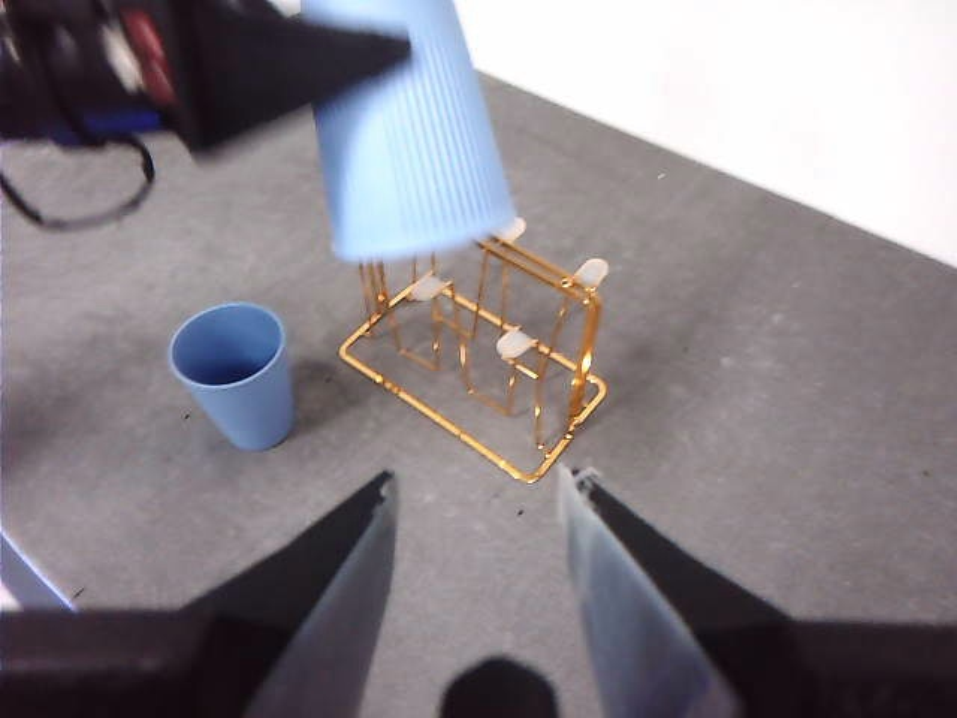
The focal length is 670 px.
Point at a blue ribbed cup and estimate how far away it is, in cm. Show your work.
Location: (416, 186)
Endpoints: (319, 133), (485, 111)
Apparent span = √((485 - 319)² + (133 - 111)²) = 167 px
Actual span ≈ 6.7 cm
Depth = focal length × actual span / apparent span = 670 × 6.7 / 167 = 26.9 cm
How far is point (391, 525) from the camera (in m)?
0.119
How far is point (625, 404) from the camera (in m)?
0.608
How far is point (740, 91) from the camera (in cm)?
76.3
